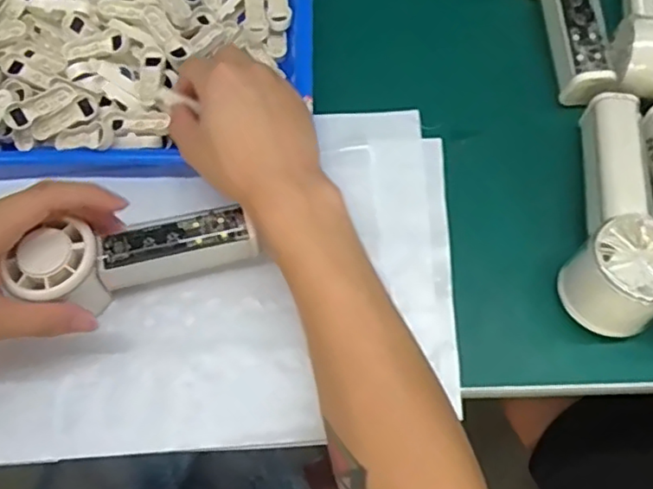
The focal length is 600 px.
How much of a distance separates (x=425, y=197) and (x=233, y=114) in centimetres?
15.6

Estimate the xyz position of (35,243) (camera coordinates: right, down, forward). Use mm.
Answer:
(-175, -1, 350)

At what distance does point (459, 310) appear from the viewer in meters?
0.40

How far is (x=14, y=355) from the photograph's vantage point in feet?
1.28

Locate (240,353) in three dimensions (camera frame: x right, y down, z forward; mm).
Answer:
(-56, 71, 390)

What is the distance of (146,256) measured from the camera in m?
0.37

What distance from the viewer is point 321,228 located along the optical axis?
324 mm

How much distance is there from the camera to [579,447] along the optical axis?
589mm

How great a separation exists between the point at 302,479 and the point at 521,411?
236mm

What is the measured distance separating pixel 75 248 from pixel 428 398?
0.22 meters

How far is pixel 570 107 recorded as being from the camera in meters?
0.45

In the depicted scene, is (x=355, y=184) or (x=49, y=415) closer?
(x=49, y=415)

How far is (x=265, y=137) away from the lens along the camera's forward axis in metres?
0.34

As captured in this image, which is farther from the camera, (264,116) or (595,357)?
(595,357)

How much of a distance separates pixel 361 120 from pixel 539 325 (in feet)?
0.61

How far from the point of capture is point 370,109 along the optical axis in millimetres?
449

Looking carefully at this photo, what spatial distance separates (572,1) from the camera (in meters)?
0.44

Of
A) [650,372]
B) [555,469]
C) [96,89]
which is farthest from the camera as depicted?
[555,469]

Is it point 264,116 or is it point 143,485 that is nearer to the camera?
point 264,116

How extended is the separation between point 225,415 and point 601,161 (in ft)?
0.94

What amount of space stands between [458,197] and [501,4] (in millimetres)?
175

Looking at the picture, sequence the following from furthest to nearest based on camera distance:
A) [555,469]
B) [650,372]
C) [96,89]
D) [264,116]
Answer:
[555,469] → [96,89] → [650,372] → [264,116]

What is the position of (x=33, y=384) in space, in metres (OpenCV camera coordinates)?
(-0.190, 0.091, 0.382)
